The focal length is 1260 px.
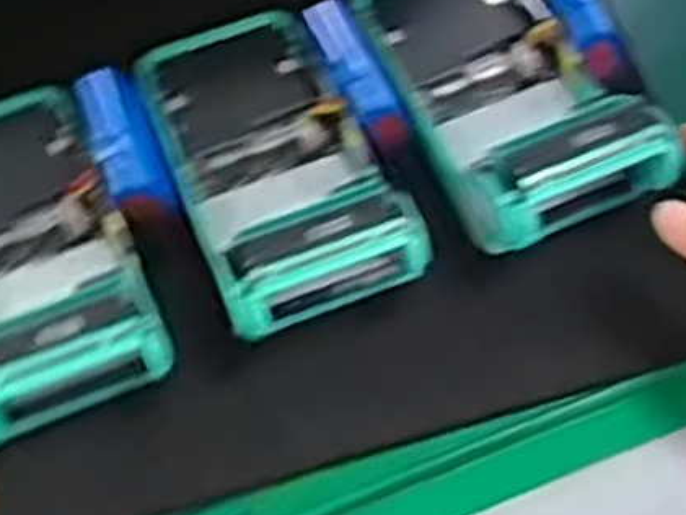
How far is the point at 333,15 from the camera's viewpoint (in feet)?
1.877

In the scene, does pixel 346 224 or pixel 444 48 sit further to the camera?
pixel 444 48

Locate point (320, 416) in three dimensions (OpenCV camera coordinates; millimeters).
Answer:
(-9, 67, 525)

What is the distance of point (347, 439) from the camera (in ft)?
1.729

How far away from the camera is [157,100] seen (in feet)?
1.873

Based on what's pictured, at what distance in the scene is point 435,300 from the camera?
0.531 metres

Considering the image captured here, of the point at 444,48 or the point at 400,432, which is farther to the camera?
the point at 444,48

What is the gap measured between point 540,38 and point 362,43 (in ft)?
0.265

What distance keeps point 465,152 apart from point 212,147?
0.111m

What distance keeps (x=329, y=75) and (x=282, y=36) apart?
36 millimetres

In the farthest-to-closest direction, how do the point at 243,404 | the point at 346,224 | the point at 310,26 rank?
1. the point at 310,26
2. the point at 243,404
3. the point at 346,224

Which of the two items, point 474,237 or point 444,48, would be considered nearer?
point 474,237

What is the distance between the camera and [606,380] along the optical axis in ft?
1.727

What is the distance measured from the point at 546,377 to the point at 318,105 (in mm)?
155

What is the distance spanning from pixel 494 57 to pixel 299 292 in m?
0.170

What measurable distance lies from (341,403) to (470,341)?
6.1 centimetres

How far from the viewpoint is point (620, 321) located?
52.4 cm

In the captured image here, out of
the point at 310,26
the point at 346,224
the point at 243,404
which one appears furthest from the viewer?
the point at 310,26

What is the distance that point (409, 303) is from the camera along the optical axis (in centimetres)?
53.1

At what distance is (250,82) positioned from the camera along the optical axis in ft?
1.890

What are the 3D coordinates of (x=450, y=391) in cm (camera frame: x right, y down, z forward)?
(4.6, 5.7, 53.2)

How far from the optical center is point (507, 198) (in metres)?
0.479

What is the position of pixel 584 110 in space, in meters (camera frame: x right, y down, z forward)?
(0.098, -0.060, 0.510)
